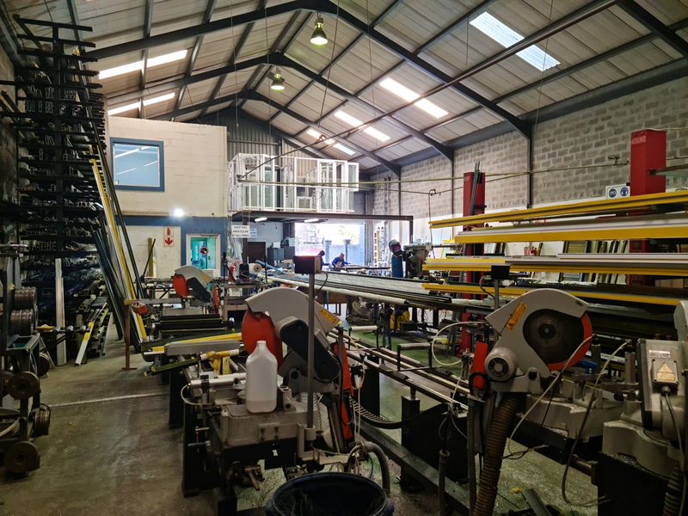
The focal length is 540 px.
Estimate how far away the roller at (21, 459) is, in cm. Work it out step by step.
Edge pixels: (3, 458), (40, 458)
True span ≈ 25.7 cm
Apparent span = 40 - 3 = 37 px
Distance = focal length × true span / apparent span = 540 × 25.7 / 37 = 375.1 cm
